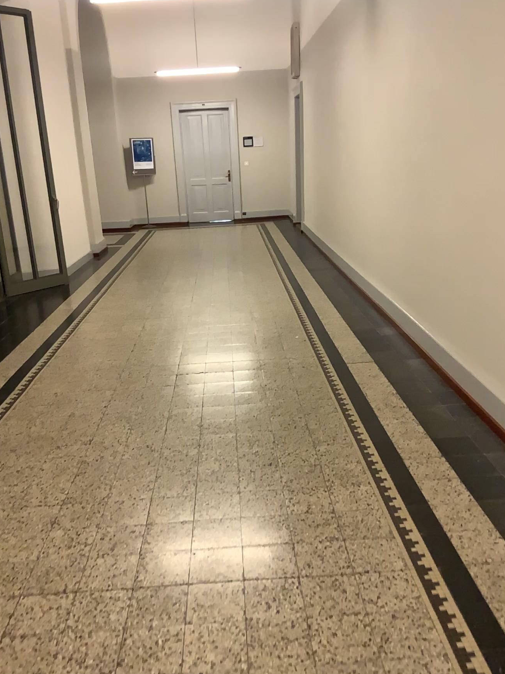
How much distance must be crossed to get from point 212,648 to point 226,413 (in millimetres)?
1822

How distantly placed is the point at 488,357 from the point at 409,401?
0.56 meters

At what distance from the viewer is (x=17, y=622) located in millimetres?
2095

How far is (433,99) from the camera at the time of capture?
4.05 meters

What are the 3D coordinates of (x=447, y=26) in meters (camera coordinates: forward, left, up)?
(3.70, -1.17, 1.85)

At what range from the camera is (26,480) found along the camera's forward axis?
303cm

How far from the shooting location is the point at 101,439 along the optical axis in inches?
135

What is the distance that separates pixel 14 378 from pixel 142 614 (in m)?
2.79

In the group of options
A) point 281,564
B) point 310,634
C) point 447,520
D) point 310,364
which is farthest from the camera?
point 310,364

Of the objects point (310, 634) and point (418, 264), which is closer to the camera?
point (310, 634)

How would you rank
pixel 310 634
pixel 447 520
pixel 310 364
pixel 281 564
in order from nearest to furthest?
pixel 310 634
pixel 281 564
pixel 447 520
pixel 310 364

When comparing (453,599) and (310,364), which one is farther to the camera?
(310,364)

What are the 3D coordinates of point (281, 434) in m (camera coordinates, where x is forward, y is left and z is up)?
(3.41, -0.16, -0.53)

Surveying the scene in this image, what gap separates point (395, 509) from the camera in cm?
265

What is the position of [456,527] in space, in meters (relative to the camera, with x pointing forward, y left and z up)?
(2.49, -0.81, -0.75)

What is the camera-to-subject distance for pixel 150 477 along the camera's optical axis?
3.00 meters

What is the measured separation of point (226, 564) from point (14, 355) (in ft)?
10.5

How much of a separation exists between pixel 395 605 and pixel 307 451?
115cm

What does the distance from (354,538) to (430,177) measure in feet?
8.85

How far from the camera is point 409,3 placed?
14.2 ft

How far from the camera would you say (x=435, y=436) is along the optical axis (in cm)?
326

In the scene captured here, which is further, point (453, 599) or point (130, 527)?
point (130, 527)

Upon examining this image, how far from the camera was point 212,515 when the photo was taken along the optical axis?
266 cm
